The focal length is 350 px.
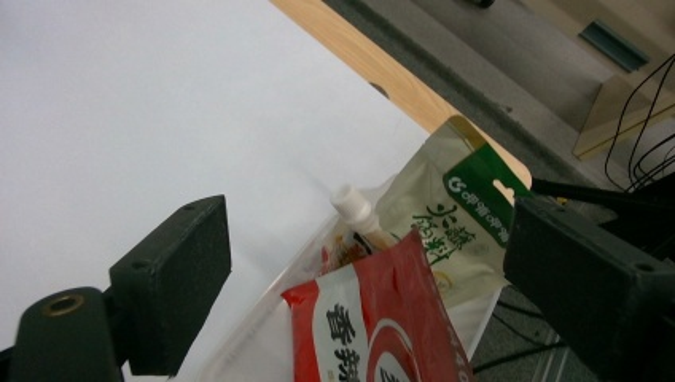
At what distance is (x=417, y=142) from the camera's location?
1.418ft

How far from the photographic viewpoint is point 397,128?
1.420 ft

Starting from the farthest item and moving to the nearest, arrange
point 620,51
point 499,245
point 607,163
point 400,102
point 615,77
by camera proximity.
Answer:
1. point 615,77
2. point 607,163
3. point 620,51
4. point 400,102
5. point 499,245

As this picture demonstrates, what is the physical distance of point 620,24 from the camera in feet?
3.519

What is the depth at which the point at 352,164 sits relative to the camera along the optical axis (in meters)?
0.394

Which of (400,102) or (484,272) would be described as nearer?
(484,272)

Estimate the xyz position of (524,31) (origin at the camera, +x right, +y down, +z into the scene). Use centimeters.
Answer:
(91.9, -78.2, 168.1)

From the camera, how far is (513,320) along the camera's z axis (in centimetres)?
110.0

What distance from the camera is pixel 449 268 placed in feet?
0.954

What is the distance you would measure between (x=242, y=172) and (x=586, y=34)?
1.313m

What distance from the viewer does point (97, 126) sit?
1.099ft

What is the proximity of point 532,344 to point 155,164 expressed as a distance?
1206mm

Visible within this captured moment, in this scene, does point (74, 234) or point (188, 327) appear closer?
point (188, 327)

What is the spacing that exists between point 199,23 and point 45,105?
0.189 metres

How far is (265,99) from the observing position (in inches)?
15.70

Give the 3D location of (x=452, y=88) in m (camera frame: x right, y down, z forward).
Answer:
(0.471, -0.415, 1.401)

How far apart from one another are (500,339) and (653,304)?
3.896 feet

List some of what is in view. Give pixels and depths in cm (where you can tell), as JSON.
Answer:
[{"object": "beige pouch", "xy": [454, 215], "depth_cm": 26.9}, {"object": "white spout", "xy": [354, 206], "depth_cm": 19.0}, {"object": "red pouch", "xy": [374, 327]}]
